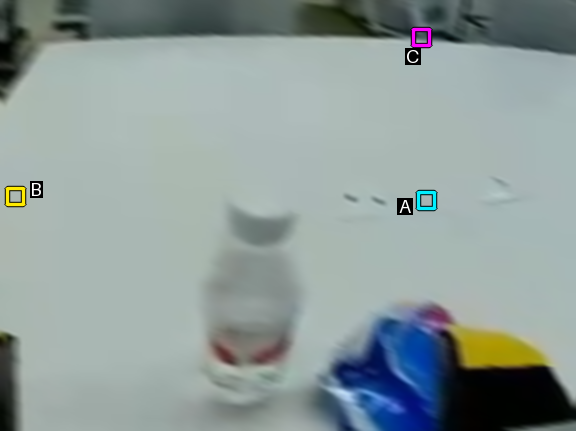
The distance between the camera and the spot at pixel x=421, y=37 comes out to 92.5 inches.
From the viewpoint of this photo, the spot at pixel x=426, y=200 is 20.8 inches away.
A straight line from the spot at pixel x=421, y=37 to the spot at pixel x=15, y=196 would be 94.7 inches long.
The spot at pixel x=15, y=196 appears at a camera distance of 17.4 inches.
